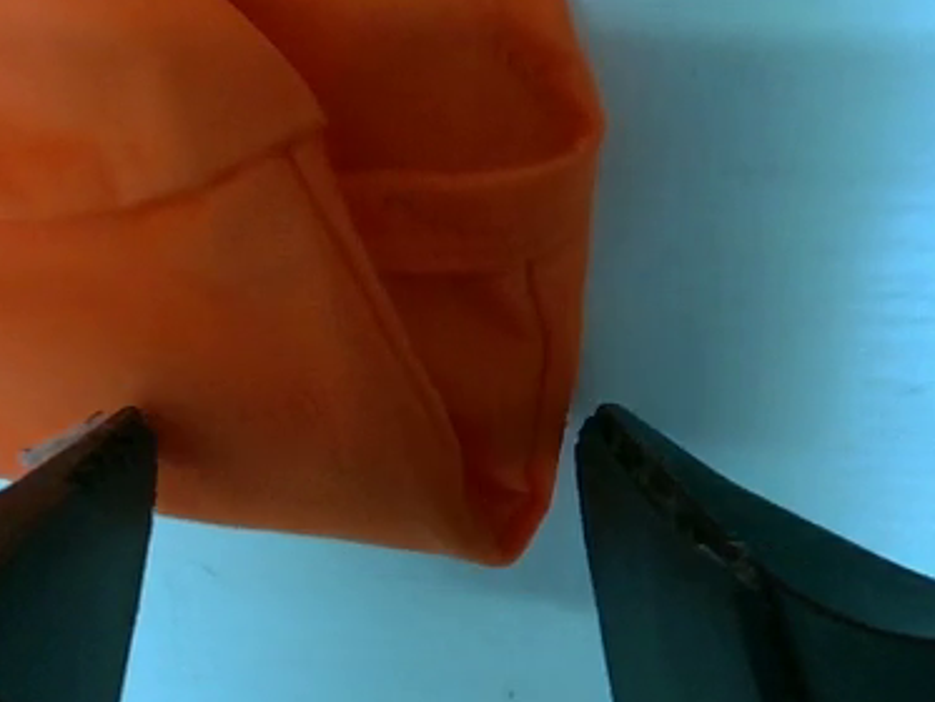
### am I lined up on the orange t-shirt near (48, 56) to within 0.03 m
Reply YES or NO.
NO

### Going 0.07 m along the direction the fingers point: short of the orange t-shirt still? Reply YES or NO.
NO

